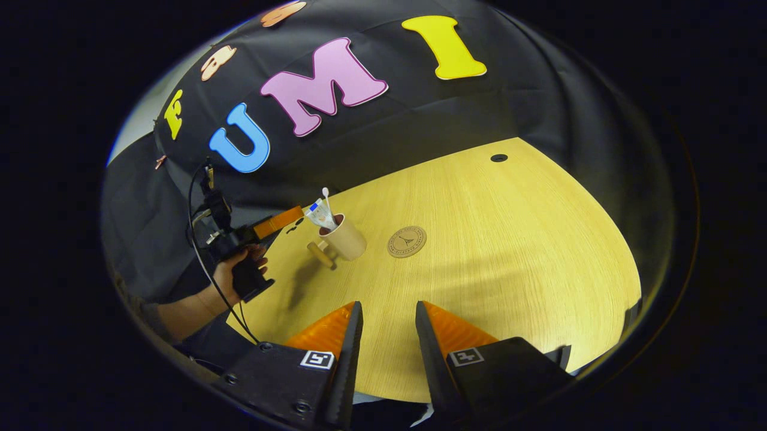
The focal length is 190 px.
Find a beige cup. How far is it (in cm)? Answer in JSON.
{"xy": [347, 241], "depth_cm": 41.3}
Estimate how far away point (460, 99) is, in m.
0.44
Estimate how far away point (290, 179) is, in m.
0.76
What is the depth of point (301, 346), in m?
0.08
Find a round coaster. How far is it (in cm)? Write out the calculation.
Location: (408, 240)
Edge pixels: (388, 251), (425, 232)
Size in pixels = sqrt((425 - 388)^2 + (251 - 232)^2) = 42 px
Actual size ≈ 8.8 cm
Depth = focal length * actual size / size in pixels = 190 * 8.8 / 42 = 39.8 cm
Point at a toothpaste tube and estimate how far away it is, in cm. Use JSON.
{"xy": [318, 213], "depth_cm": 37.5}
